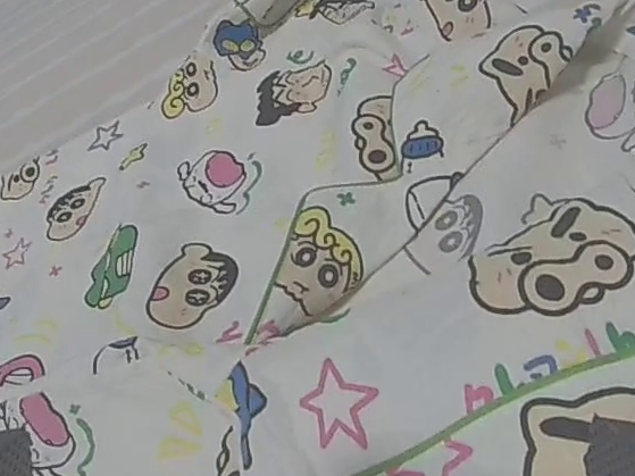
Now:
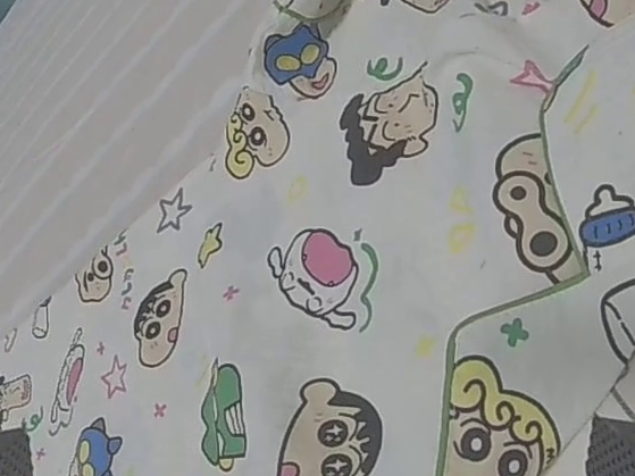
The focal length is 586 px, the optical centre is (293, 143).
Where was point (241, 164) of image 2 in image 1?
[174, 107]
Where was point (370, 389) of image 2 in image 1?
[235, 250]
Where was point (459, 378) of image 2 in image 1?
[302, 218]
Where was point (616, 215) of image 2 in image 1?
[425, 139]
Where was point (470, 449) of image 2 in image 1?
[301, 259]
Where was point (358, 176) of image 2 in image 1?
[261, 120]
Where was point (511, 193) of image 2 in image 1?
[363, 125]
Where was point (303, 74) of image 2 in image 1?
[239, 55]
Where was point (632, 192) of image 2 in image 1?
[438, 126]
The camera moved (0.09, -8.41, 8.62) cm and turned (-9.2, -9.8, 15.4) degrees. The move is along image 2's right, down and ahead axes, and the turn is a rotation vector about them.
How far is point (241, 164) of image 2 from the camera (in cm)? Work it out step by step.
In image 1: (174, 107)
Lens distortion: small
Corrected for the turn = (174, 107) rotated by (9.2, 9.8, -15.4) degrees = (256, 33)
Parallax in y = 33 - 164 = -131 px
Pixels from centre = 33 - 143 = -110 px
Depth = (focal length * move down - pixels from centre * move ahead) / parallax = (586 * (-8.41) - (-110) * 8.62) / (-131) = (-4928.26 - (-948.2)) / (-131) = -3980.06 / (-131) = 30.4 cm
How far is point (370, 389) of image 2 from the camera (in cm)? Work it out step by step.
In image 1: (235, 250)
Lens distortion: too large to triangulate
Depth ≈ 20.3 cm
